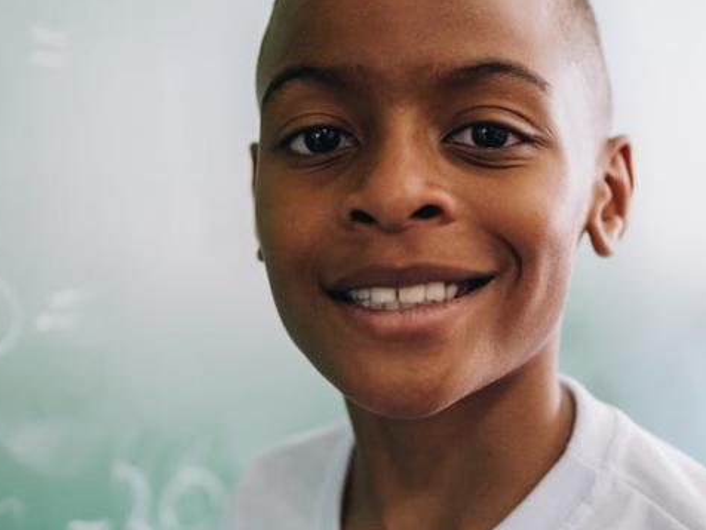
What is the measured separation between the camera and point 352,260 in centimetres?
59

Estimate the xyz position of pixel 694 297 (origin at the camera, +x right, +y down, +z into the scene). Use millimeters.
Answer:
(569, 55, 1953)

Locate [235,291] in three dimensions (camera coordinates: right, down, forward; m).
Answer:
(-0.11, 0.02, 1.09)

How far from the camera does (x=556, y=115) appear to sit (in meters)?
0.61

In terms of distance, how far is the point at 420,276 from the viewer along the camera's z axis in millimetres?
583

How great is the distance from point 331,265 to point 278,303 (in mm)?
46

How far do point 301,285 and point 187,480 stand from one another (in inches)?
19.3

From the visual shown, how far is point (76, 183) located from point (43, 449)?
205 mm

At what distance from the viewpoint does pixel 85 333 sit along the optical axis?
944mm

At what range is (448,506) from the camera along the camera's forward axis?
2.24 feet

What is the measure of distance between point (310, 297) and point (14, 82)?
1.26 feet

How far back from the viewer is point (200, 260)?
105 centimetres

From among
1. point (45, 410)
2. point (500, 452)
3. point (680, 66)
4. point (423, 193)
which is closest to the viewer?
point (423, 193)

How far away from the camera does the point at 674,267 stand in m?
1.88

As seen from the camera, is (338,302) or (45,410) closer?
(338,302)

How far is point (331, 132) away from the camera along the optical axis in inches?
24.4

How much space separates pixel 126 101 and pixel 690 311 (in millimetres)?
1240

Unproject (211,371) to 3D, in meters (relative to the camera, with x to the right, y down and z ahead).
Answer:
(-0.13, 0.10, 1.08)

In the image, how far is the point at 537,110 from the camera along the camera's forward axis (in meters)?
0.60

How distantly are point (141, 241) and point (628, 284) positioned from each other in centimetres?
94

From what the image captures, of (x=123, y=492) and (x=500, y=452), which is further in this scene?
(x=123, y=492)

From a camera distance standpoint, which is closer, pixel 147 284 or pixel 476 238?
pixel 476 238

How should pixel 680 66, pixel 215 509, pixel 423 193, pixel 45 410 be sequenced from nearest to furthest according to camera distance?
pixel 423 193, pixel 45 410, pixel 215 509, pixel 680 66
